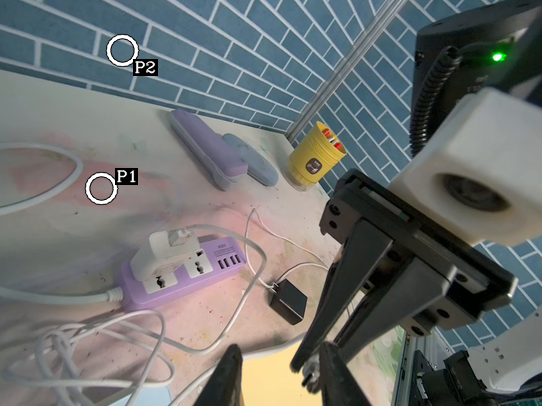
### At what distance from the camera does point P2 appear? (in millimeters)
387 mm.

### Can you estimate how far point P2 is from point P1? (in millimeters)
228 mm.

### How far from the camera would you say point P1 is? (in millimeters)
302 mm.

